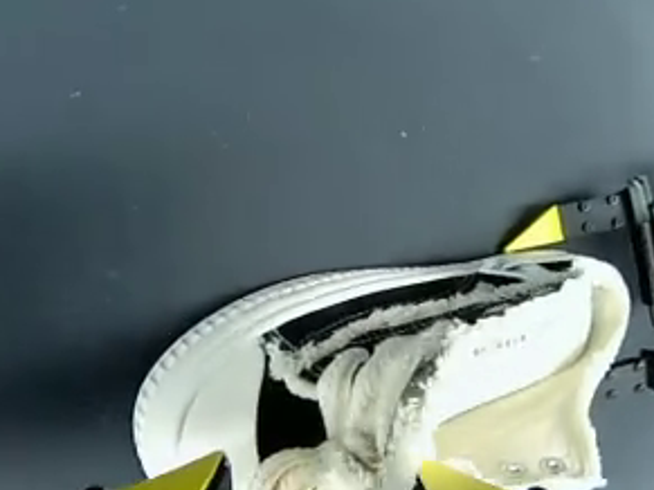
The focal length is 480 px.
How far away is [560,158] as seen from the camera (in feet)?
0.927

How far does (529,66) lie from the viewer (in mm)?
277

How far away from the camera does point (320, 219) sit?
22.4 cm

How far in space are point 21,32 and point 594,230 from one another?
0.322 m

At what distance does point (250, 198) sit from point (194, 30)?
0.289 ft

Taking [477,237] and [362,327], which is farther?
[477,237]

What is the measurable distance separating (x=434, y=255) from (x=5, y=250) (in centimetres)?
21.0

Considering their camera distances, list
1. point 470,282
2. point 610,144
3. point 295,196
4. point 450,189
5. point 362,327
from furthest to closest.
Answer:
point 610,144, point 450,189, point 295,196, point 470,282, point 362,327

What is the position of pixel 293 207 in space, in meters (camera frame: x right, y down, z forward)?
(-0.016, -0.017, 0.220)

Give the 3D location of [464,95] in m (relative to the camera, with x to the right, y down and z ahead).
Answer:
(0.078, -0.087, 0.256)

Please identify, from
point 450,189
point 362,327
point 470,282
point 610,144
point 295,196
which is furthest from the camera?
point 610,144

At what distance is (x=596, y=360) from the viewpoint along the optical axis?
22.8 centimetres

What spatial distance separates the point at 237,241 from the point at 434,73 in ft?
0.471

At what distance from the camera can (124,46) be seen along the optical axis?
19.4cm

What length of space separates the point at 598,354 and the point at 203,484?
0.228 metres

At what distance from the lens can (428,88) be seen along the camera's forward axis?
248mm

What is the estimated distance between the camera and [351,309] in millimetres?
187

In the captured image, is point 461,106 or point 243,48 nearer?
point 243,48

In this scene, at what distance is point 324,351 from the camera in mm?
165

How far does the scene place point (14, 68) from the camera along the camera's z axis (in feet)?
0.577

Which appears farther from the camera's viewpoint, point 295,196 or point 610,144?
point 610,144

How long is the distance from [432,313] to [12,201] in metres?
0.184

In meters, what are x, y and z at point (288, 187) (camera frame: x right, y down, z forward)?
(-0.018, -0.027, 0.219)
